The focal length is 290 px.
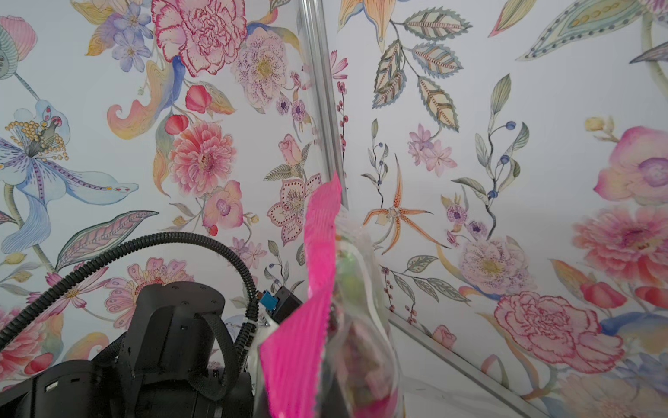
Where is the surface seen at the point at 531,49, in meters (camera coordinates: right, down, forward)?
(0.241, -0.184, 0.391)

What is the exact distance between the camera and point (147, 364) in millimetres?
202

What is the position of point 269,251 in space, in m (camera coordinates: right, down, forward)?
(-0.154, 0.091, 0.662)

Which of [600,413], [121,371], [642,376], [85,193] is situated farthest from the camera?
[600,413]

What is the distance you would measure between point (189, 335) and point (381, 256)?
0.577m

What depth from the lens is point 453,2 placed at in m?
0.427

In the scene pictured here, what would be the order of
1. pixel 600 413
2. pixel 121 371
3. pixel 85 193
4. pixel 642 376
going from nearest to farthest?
pixel 121 371 → pixel 85 193 → pixel 642 376 → pixel 600 413

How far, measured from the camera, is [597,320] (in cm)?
46.8

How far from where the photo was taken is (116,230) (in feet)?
1.450

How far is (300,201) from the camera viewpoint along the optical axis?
68.9cm

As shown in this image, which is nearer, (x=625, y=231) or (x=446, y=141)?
(x=625, y=231)

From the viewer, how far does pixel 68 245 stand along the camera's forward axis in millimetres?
403

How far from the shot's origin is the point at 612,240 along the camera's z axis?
0.418m

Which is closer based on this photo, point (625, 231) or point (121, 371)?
point (121, 371)

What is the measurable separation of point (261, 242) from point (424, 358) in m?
0.431

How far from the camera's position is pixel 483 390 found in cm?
60.1

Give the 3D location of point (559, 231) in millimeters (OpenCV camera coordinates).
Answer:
(315, 30, 455)

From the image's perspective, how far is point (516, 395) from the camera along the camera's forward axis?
0.604m

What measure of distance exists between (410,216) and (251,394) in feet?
1.501

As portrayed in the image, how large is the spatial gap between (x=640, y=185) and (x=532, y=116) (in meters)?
0.132

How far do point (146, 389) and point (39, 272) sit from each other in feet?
1.139

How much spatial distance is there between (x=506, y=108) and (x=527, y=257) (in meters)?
0.221

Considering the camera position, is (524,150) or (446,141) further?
(446,141)
